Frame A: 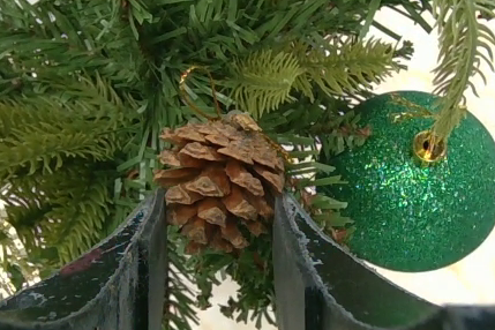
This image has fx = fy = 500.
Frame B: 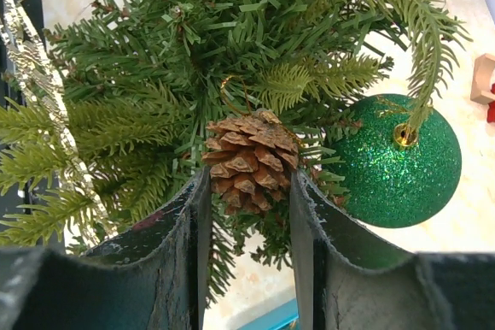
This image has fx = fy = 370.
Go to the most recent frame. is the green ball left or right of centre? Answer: Right.
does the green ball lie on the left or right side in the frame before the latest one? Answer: Right.
